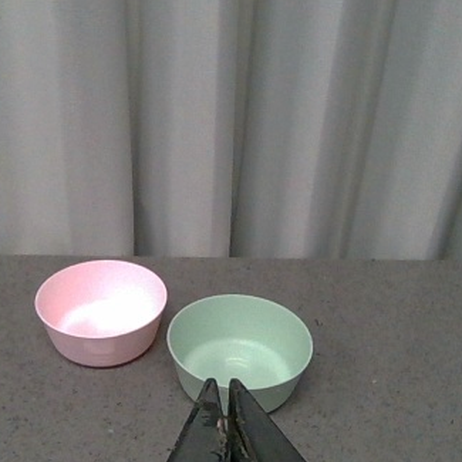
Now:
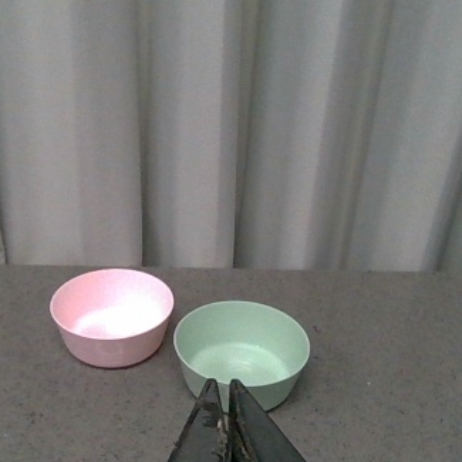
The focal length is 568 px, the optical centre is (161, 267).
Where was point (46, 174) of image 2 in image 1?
[30, 159]
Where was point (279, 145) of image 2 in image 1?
[278, 128]
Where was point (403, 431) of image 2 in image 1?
[411, 434]
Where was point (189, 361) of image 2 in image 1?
[183, 360]
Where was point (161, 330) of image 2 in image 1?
[154, 326]
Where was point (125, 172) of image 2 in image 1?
[115, 157]
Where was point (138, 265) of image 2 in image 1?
[130, 254]
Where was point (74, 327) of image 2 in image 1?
[61, 324]
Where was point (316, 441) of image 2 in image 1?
[319, 446]
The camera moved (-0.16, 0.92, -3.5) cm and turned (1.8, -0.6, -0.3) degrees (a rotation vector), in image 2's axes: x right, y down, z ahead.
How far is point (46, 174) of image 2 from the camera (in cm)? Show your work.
Same point in image 1: (30, 159)
Lens distortion: small
Corrected for the turn = (30, 159) rotated by (-1.8, 0.6, 0.3) degrees = (37, 177)
Disparity in x = 37 − 46 = -9 px, too small to triangulate
Depth ≈ 65.5 cm
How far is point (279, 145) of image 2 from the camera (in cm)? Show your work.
Same point in image 1: (278, 128)
Lens distortion: small
Corrected for the turn = (278, 128) rotated by (-1.8, 0.6, 0.3) degrees = (284, 147)
Disparity in x = 284 − 279 = 5 px, too small to triangulate
Depth ≈ 65.8 cm
